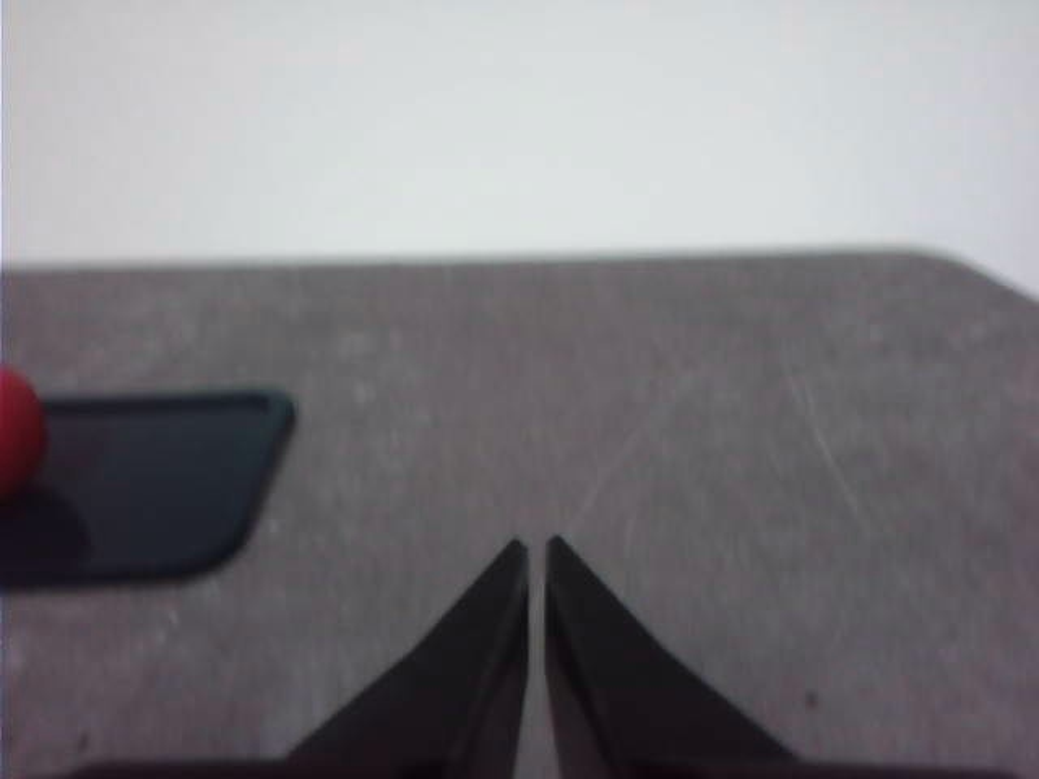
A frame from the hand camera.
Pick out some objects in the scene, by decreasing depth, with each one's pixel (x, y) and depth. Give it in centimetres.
black tray: [153, 486], 36.8 cm
red apple: [23, 437], 33.9 cm

